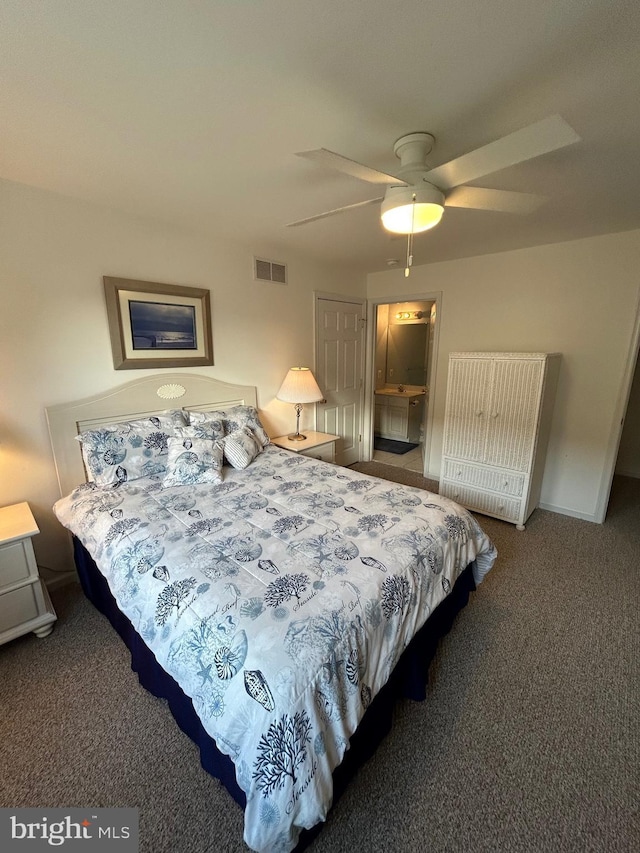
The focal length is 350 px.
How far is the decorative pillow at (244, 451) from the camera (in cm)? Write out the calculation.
Edge pixels: (226, 460), (256, 437)
Actual size ≈ 27.7 cm
Size in pixels = √((256 - 226)² + (460 - 437)²) = 38 px
Depth = focal length · actual size / size in pixels = 350 · 27.7 / 38 = 255.1 cm
